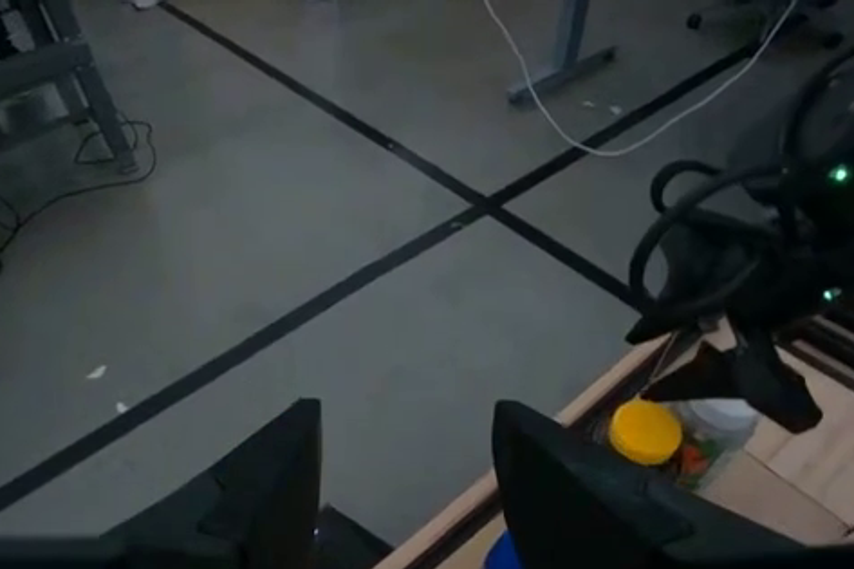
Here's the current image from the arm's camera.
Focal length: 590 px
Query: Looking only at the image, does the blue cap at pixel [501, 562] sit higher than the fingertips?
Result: No.
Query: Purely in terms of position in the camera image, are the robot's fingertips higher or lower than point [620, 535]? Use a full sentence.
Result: In the camera image, the robot's fingertips appear higher than point [620, 535].
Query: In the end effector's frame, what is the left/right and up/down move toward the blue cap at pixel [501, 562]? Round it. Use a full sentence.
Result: Aligning the claw with the blue cap at pixel [501, 562] in the tool frame takes 9 cm to the right and 24 cm down.
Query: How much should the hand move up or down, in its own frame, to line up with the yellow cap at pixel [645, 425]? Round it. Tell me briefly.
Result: The gripper should go 15 cm down.
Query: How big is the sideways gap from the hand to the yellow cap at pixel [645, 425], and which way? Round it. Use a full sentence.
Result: The arm's lateral step to align the jaws with the yellow cap at pixel [645, 425] is 19 cm to the right.
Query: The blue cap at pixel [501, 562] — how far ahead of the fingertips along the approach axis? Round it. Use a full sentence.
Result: The fingertips would draw even with the blue cap at pixel [501, 562] after a forward move of 24 cm.
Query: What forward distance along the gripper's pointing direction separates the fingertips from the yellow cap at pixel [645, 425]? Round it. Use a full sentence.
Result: Only counting the approach direction, the yellow cap at pixel [645, 425] is forward of the fingertip plane by 28 cm.
